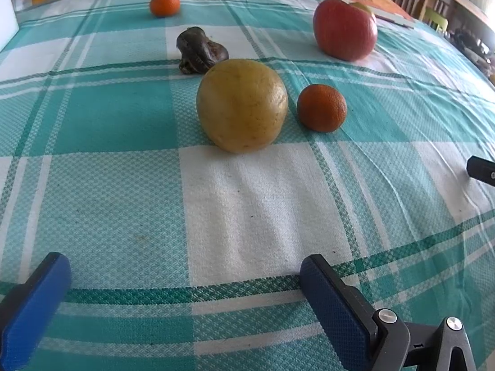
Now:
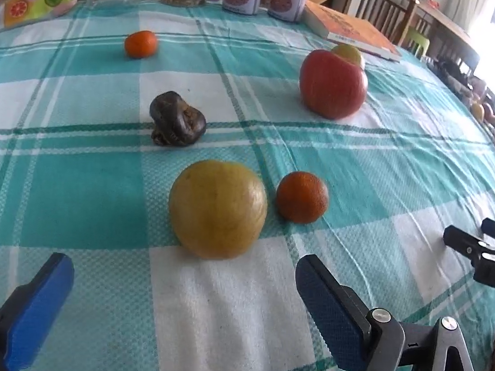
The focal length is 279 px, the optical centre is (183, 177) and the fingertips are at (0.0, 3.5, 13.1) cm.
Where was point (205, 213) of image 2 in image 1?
[230, 94]
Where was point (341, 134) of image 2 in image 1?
[356, 73]
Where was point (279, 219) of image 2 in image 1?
[302, 128]
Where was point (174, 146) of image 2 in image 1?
[200, 73]
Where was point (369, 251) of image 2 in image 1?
[393, 165]
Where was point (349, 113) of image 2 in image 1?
[363, 55]
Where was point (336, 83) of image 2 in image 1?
[346, 26]
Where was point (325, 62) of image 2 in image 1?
[335, 9]
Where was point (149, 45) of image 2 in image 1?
[172, 5]
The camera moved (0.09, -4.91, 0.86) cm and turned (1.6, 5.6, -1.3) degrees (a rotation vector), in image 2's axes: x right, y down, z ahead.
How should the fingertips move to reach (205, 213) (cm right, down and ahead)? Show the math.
In image 1: (230, 94)
Lens distortion: small
Corrected for the turn = (230, 94) rotated by (-1.6, -5.6, 1.3) degrees = (204, 104)
Shift in y = 104 - 213 = -109 px
Pixels from centre = 104 - 177 = -73 px
Depth = (focal length * move down - pixels from centre * move ahead) / shift = (279 * (-4.91) - (-73) * 0.86) / (-109) = (-1369.89 - (-62.78)) / (-109) = -1307.11 / (-109) = 12.0 cm
Right of the camera = (x - centre x) * depth / focal length = (205 - 183) * 12.0 / 279 = 0.9 cm
Down from the camera = (y - centre y) * depth / focal length = (213 - 177) * 12.0 / 279 = 1.5 cm
From the fingertips = (right, down, depth) - fingertips = (0.9, 1.5, 12.0) - (0.0, 3.5, 13.1) = (0.9, -2.0, -1.1) cm
Between the fingers? no
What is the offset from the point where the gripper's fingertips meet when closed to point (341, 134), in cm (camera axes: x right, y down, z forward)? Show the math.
In image 1: (356, 73)
Lens distortion: too large to triangulate
Depth ≈ 22.0 cm
Right of the camera ≈ 14.2 cm
Down from the camera ≈ -3.8 cm
From the fingertips = (right, down, depth) - fingertips = (14.2, -3.8, 22.0) - (0.0, 3.5, 13.1) = (14.2, -7.3, 8.9) cm
Between the fingers? no
